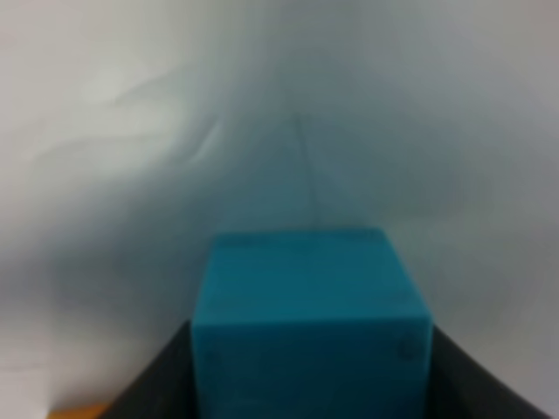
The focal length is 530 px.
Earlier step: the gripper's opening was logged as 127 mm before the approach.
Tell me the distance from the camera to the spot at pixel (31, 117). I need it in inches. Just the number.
5.1
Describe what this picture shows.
A blurry close-up shows a teal-blue block between dark gripper fingers above a shiny, silvery-grey surface, with a bit of something orange at the bottom left edge.
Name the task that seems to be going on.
Gripping a block
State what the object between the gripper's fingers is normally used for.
A plain block like this is normally used for stacking or building.
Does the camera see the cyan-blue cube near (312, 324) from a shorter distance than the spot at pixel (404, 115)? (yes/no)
Yes.
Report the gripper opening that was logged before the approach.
127 mm
